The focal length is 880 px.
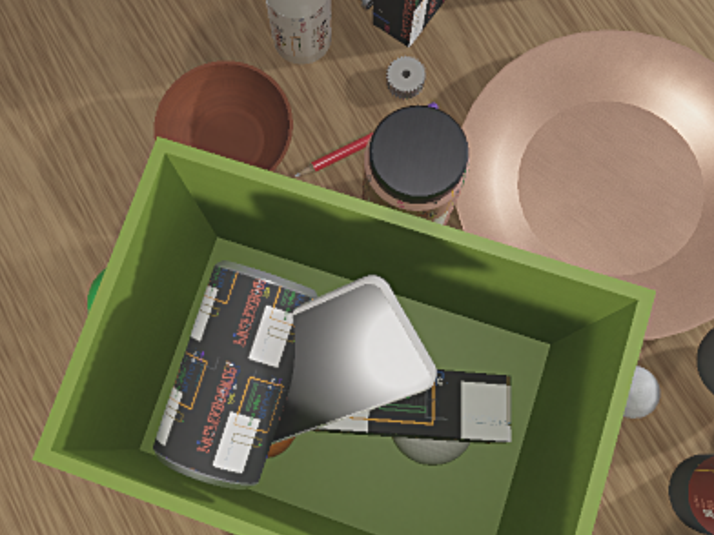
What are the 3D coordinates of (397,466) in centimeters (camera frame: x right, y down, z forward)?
(3.1, 15.6, 69.5)

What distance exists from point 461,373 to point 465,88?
0.899 feet

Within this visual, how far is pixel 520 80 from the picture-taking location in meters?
0.74

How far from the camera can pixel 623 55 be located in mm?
751

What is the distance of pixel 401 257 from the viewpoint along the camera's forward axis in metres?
0.59

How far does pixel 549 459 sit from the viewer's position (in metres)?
0.59

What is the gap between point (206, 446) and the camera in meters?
0.48

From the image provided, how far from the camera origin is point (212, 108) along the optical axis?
749mm

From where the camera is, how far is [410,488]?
69.2cm

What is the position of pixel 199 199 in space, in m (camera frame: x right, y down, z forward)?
(-0.111, -0.048, 0.611)

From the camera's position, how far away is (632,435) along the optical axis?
70.5 cm

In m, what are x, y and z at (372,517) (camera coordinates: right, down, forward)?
(0.011, 0.194, 0.687)

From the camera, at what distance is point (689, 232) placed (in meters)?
0.73
